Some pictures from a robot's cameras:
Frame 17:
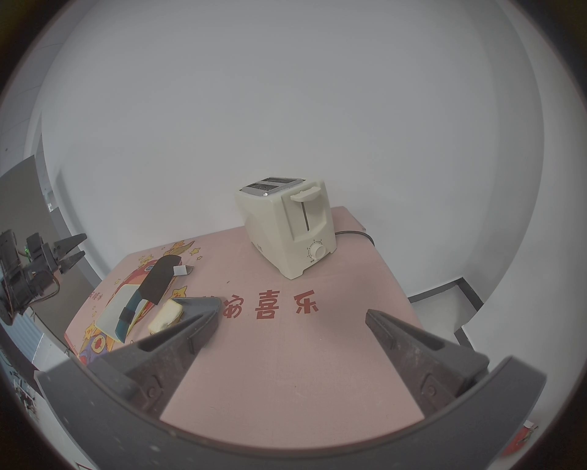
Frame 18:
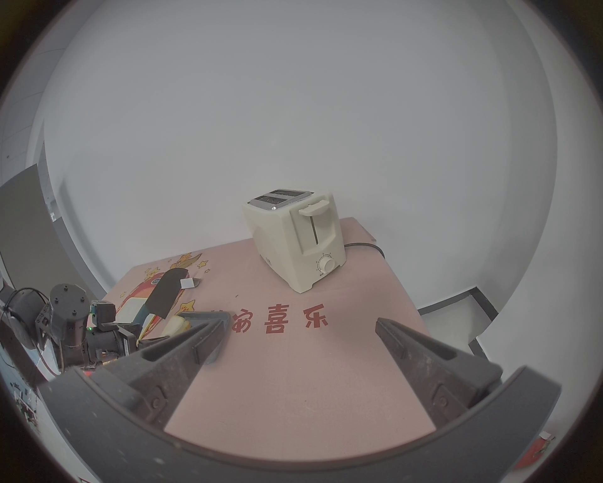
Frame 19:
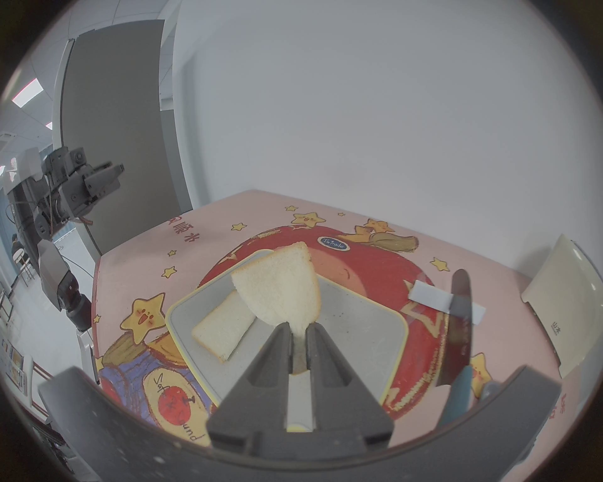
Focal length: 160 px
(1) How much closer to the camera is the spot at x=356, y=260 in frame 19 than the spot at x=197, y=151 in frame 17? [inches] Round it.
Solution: 5
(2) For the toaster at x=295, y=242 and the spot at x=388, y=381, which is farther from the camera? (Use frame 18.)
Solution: toaster at x=295, y=242
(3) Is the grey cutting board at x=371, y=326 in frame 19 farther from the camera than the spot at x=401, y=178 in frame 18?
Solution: no
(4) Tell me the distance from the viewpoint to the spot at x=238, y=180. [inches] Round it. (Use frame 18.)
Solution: 19
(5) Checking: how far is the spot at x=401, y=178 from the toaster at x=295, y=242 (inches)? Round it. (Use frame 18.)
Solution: 17
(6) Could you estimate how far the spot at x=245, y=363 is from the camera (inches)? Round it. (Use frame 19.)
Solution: 6
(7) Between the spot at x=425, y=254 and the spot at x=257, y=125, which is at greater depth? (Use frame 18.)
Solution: spot at x=425, y=254
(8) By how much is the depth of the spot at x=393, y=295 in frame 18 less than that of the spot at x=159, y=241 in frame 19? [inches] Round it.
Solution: 6
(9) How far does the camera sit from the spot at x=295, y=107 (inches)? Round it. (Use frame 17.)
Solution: 19
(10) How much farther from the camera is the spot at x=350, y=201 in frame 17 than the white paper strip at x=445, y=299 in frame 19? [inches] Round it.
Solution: 14
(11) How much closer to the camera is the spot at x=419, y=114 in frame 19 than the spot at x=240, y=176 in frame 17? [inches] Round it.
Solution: 10
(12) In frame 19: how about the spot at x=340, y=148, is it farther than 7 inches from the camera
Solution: yes
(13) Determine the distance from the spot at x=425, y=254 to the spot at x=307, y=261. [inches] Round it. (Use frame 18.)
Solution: 23
